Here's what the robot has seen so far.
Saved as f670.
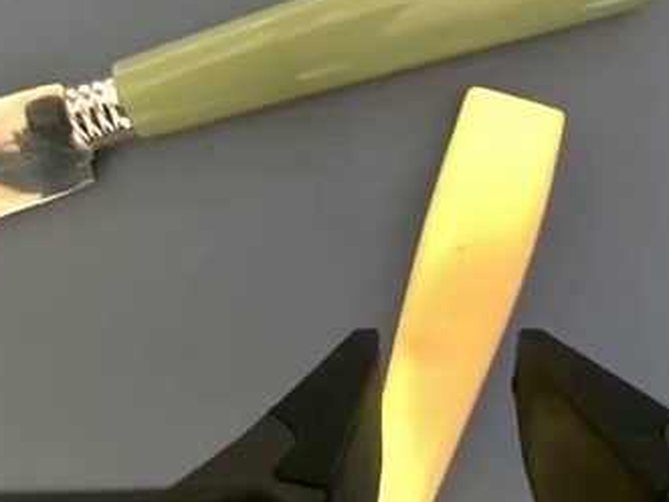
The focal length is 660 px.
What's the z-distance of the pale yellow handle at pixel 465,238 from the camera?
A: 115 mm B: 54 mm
A

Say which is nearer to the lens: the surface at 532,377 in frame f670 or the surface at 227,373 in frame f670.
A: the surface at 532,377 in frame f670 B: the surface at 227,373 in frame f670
A

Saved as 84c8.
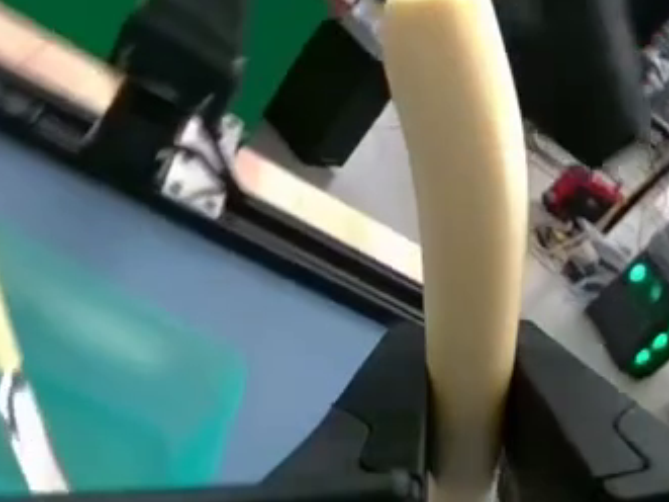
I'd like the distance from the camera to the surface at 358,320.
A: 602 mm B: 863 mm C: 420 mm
A

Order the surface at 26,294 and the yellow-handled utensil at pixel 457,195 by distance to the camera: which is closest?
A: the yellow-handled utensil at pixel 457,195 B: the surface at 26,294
A

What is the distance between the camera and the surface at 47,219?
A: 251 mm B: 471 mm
B

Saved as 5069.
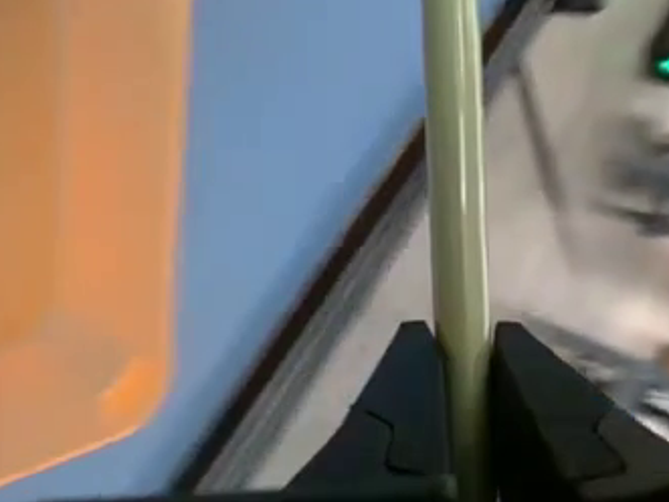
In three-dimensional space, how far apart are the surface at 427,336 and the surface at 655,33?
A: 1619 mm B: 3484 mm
B

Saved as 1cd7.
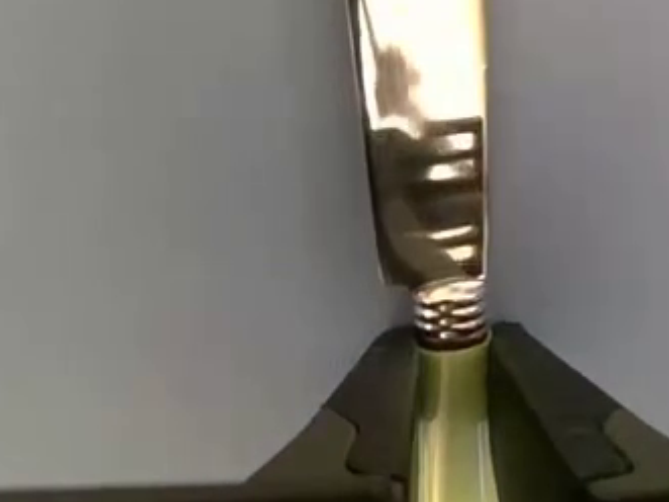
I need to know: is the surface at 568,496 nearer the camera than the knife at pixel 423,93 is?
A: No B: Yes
B

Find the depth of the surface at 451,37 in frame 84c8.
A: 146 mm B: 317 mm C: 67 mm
C

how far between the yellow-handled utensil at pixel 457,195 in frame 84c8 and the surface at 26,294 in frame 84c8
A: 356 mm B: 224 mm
A

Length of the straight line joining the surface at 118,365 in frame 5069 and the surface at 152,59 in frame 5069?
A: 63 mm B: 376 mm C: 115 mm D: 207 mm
C

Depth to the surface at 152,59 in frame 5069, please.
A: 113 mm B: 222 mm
B

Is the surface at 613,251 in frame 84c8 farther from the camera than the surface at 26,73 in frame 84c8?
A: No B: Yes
B

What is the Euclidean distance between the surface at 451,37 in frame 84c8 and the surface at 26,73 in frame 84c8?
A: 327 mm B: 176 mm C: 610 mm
C

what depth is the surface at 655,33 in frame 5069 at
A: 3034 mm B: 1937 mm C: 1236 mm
A

